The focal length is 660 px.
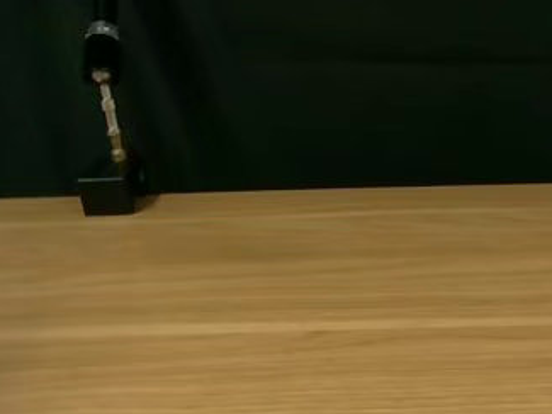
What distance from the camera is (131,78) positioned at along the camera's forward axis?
730mm

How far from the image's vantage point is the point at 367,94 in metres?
0.696

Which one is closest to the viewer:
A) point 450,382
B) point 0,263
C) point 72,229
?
point 450,382

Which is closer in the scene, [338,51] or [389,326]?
[389,326]

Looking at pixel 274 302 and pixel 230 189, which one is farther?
pixel 230 189

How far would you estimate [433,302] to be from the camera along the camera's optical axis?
428mm

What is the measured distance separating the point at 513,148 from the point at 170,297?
415 millimetres

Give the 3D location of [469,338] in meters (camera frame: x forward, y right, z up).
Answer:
(0.387, 0.118, -0.080)

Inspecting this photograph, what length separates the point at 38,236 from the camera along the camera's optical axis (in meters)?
0.579

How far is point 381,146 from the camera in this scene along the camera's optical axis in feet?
2.339

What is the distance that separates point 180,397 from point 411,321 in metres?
0.151

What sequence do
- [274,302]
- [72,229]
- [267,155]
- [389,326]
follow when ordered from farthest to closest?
[267,155]
[72,229]
[274,302]
[389,326]

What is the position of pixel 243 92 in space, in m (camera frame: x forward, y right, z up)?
(0.716, -0.032, 0.118)

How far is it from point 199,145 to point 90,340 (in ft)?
1.174

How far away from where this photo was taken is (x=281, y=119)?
2.363 feet

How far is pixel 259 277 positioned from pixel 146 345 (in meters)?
0.102

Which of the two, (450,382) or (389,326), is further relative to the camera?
(389,326)

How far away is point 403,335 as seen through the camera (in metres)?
0.397

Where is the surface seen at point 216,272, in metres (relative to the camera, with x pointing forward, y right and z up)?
(0.494, -0.043, -0.049)

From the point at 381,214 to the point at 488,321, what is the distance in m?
0.179

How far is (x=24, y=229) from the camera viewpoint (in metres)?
0.593

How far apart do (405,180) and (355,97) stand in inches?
4.12

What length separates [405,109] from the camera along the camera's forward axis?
69.5cm
